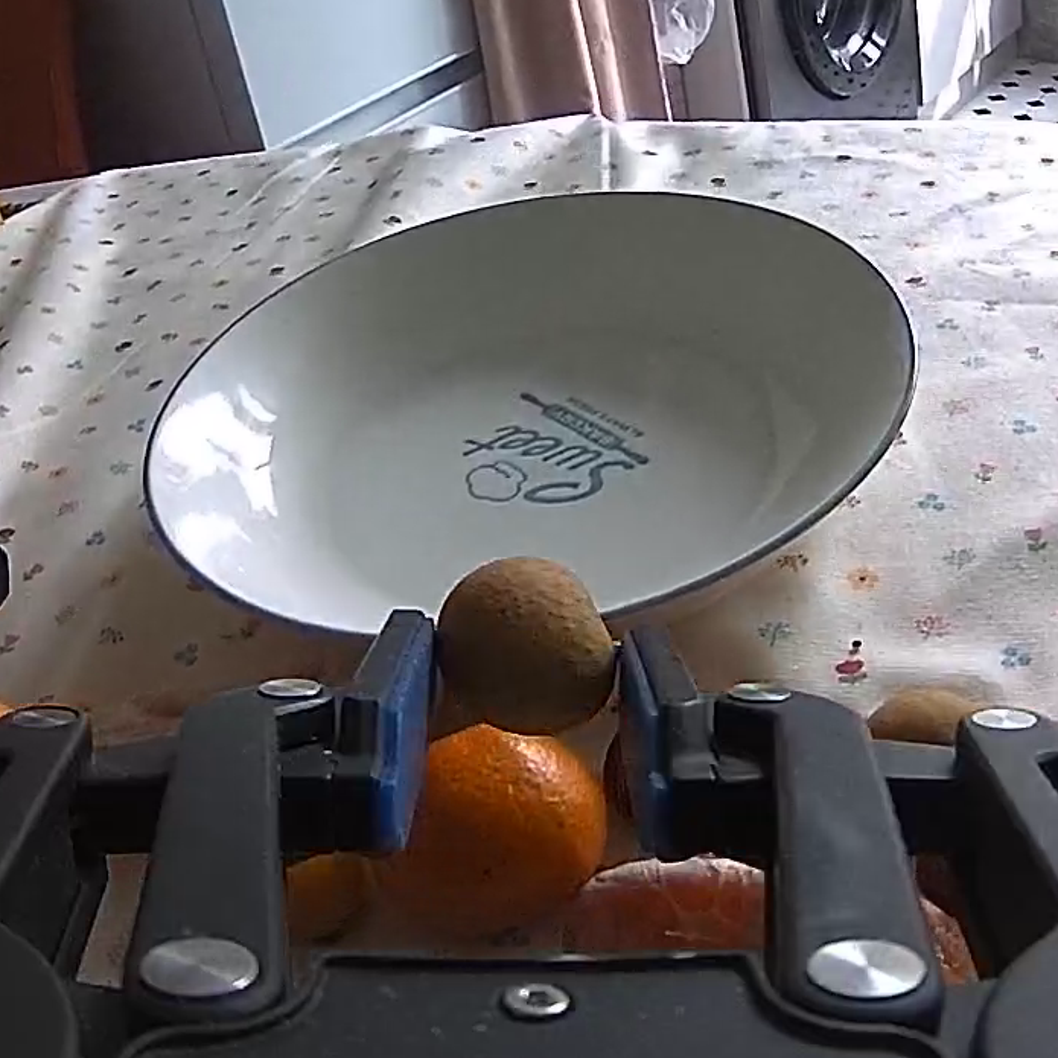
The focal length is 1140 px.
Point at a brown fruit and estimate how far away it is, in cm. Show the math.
Position in the image: (522, 644)
Endpoints: (525, 557), (525, 731)
Apparent size = 731 - 557 = 174 px
Physical size ≈ 2.1 cm
Distance from the camera = focal length × physical size / apparent size = 1140 × 2.1 / 174 = 13.8 cm
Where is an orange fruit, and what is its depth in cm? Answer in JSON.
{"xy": [506, 838], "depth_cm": 18.1}
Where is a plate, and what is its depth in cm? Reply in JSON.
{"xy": [634, 390], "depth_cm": 33.3}
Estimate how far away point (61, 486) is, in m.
0.353
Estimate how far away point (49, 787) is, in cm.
7.6
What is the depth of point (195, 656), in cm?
27.6
